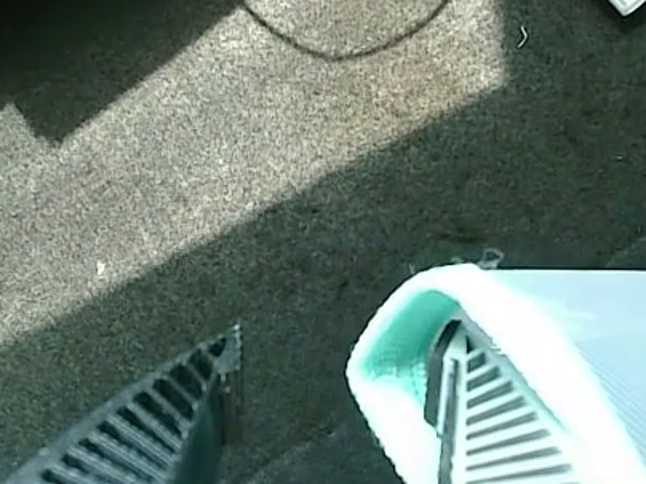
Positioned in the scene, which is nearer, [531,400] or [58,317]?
[531,400]

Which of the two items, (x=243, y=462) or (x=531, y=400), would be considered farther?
(x=243, y=462)

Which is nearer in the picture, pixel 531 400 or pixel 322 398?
pixel 531 400

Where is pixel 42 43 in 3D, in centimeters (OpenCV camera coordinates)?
(-11.2, -7.9, 28.7)

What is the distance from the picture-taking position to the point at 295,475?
273 millimetres

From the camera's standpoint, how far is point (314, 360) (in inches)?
10.81

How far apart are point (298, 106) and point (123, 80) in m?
0.070

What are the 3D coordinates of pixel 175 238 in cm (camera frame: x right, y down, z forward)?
(-5.8, -0.1, 28.1)

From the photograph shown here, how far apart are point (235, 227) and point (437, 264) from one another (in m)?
0.078

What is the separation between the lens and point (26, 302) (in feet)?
0.932

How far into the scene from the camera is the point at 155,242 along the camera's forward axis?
0.923 feet

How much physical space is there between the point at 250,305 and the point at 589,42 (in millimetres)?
160

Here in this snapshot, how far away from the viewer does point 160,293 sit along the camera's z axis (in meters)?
0.280

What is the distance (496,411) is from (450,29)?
0.660 feet

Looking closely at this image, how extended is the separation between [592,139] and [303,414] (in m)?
0.148

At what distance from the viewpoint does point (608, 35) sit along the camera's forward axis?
27.3cm

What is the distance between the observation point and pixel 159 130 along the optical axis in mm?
283

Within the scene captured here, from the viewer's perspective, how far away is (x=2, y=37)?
28.8 cm

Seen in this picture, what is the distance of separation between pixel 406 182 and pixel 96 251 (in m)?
0.124

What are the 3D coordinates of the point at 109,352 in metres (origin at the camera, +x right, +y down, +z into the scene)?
(-0.083, 0.043, 0.281)

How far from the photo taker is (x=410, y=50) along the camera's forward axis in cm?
27.7
